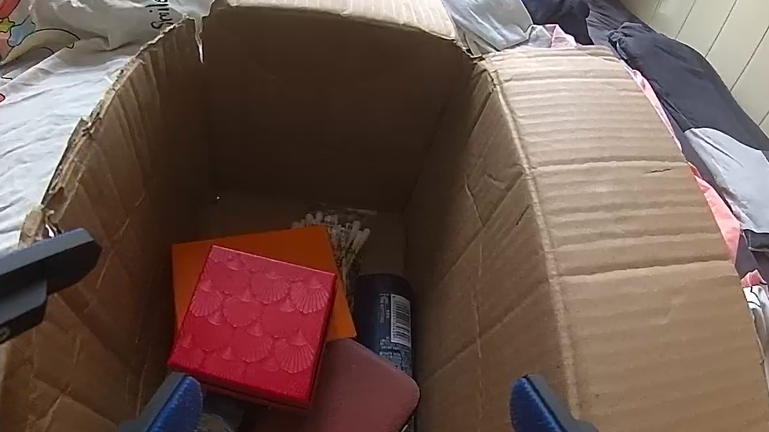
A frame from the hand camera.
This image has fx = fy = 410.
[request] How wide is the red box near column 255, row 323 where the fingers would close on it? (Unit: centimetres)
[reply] 6.5
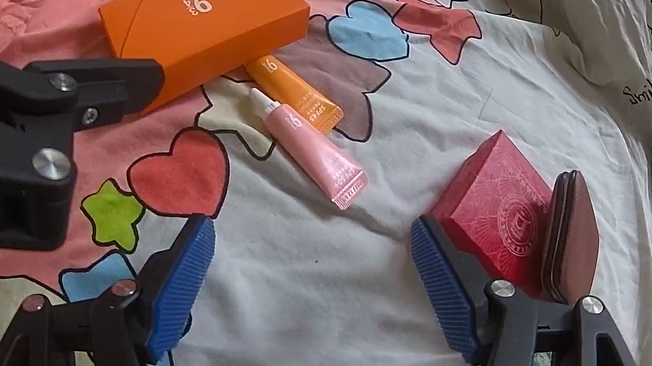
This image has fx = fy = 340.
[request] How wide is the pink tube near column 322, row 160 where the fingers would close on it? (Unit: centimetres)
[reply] 1.8
